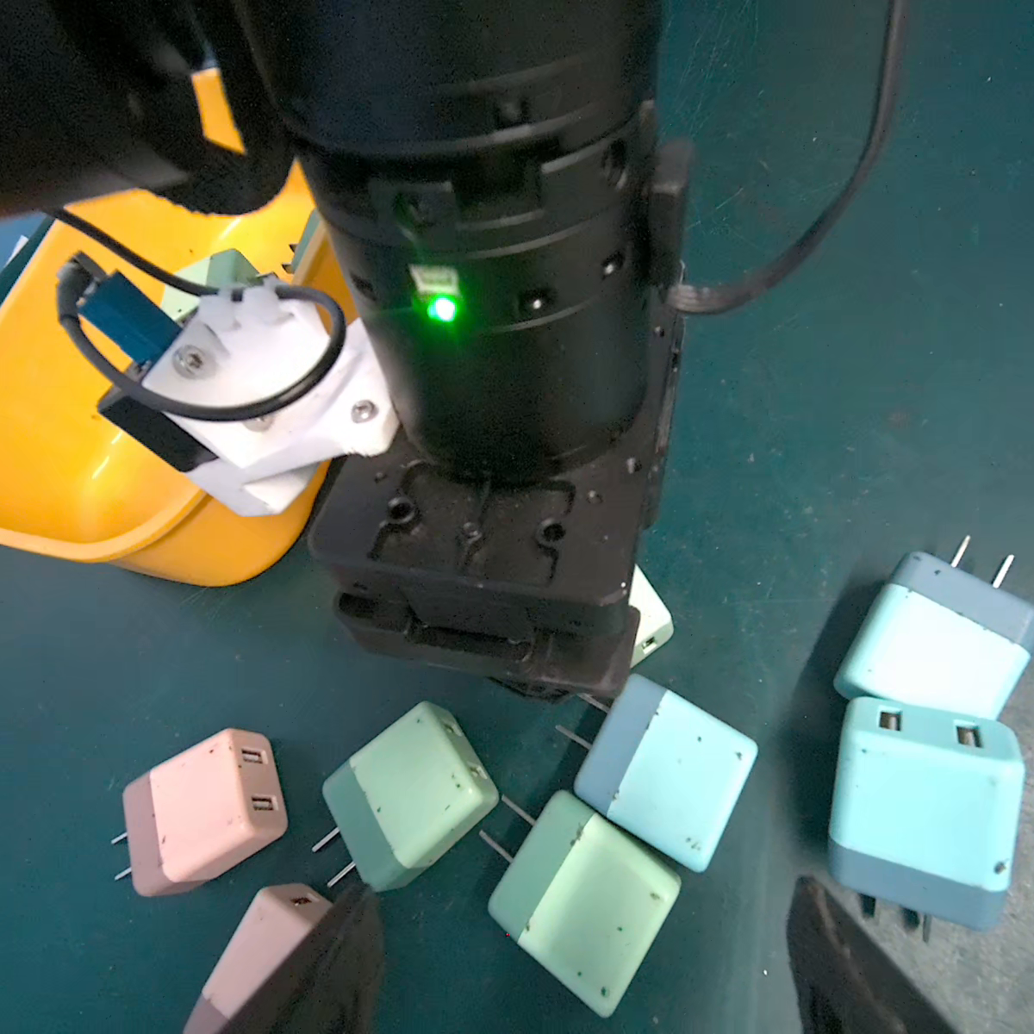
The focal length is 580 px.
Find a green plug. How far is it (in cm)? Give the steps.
Location: (411, 794)
Edge pixels: (366, 744), (448, 850)
Size in pixels = √((448 - 366)² + (850 - 744)²) = 134 px
Actual size ≈ 4.1 cm
Depth = focal length × actual size / size in pixels = 580 × 4.1 / 134 = 17.7 cm
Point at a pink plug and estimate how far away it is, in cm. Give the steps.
Location: (205, 811)
Edge pixels: (172, 758), (230, 868)
Size in pixels = √((230 - 172)² + (868 - 758)²) = 124 px
Actual size ≈ 4.2 cm
Depth = focal length × actual size / size in pixels = 580 × 4.2 / 124 = 19.6 cm
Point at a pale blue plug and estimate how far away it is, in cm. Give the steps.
Location: (670, 775)
Edge pixels: (597, 734), (732, 809)
Size in pixels = √((732 - 597)² + (809 - 734)²) = 154 px
Actual size ≈ 4.3 cm
Depth = focal length × actual size / size in pixels = 580 × 4.3 / 154 = 16.2 cm
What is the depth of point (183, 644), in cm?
25.2
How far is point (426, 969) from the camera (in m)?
0.19
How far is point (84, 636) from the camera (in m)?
0.27
